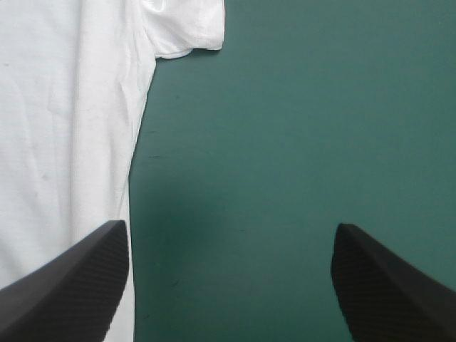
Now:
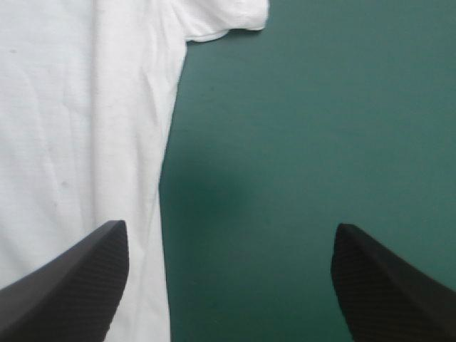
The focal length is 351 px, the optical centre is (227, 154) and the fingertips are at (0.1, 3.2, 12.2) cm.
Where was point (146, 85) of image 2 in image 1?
[120, 92]
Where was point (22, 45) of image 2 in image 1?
[14, 59]
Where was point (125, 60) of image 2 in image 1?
[103, 71]
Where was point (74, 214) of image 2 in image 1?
[52, 202]
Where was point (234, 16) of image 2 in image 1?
[196, 38]
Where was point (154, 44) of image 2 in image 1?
[128, 59]
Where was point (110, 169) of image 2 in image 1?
[87, 162]
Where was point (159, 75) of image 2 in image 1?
[131, 84]
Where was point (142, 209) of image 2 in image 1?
[113, 196]
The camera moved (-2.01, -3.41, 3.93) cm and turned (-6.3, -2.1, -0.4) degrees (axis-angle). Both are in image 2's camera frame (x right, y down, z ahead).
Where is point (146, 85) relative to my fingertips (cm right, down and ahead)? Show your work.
Match in image 1: (120, 92)
Lens distortion: small
With the camera's turn undone = (120, 92) rotated by (6.3, 2.1, 0.4) degrees = (132, 51)
Shift in y = 51 − 85 = -34 px
Pixels from centre = 51 − 154 = -103 px
Depth = (focal length × move down − pixels from centre × move ahead) ÷ shift = (351 × (-3.41) − (-103) × 3.93) ÷ (-34) = (-1196.91 − (-404.79)) ÷ (-34) = -792.12 ÷ (-34) = 23.3 cm
Right of the camera = (x − centre x) × depth ÷ focal length = (146 − 227) × 23.3 ÷ 351 = -5.4 cm
Down from the camera = (y − centre y) × depth ÷ focal length = (85 − 154) × 23.3 ÷ 351 = -4.6 cm
From the fingertips = (right, down, depth) − fingertips = (-5.4, -4.6, 23.3) − (0.1, 3.2, 12.2) = (-5.5, -7.8, 11.1) cm
Between the fingers? no
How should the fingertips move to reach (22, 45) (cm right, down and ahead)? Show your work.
Match in image 1: (14, 59)
Lens distortion: small
With the camera's turn undone = (14, 59) rotated by (6.3, 2.1, 0.4) degrees = (25, 17)
Shift in y = 17 − 45 = -28 px
Pixels from centre = 17 − 154 = -137 px
Depth = (focal length × move down − pixels from centre × move ahead) ÷ shift = (351 × (-3.41) − (-137) × 3.93) ÷ (-28) = (-1196.91 − (-538.41)) ÷ (-28) = -658.5 ÷ (-28) = 23.5 cm
Right of the camera ≈ -13.5 cm
Down from the camera ≈ -7.3 cm
From the fingertips = (right, down, depth) − fingertips = (-13.5, -7.3, 23.5) − (0.1, 3.2, 12.2) = (-13.6, -10.5, 11.3) cm
Between the fingers? no
